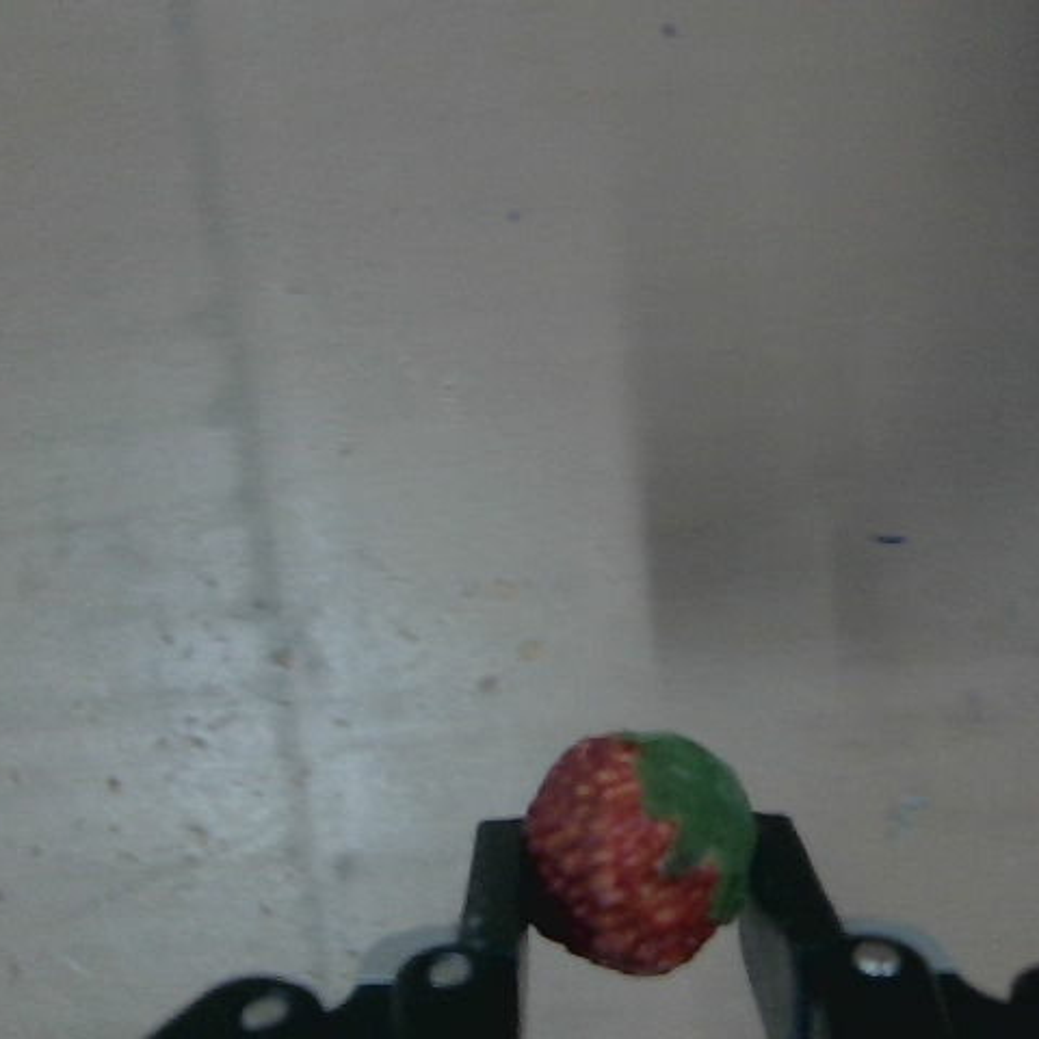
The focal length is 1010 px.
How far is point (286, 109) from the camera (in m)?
0.204
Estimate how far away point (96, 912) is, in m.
0.231
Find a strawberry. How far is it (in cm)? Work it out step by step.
Location: (637, 821)
Edge pixels: (639, 734), (639, 972)
Apparent size = 972 - 734 = 238 px
Physical size ~ 3.2 cm
Depth = focal length * physical size / apparent size = 1010 * 3.2 / 238 = 13.6 cm
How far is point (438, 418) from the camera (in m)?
0.212
